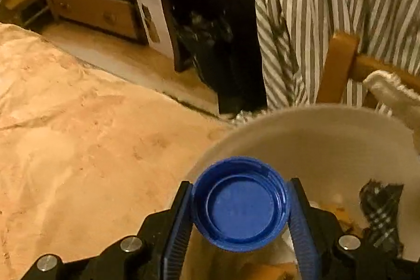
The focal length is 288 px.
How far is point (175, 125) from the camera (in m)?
0.28
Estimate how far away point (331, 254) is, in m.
0.07
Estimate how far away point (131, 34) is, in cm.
122.3
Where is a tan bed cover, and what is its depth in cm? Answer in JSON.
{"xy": [28, 139], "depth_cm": 25.6}
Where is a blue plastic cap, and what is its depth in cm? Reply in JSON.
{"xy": [239, 202], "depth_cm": 11.6}
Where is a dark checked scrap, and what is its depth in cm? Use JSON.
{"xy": [382, 209], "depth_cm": 27.4}
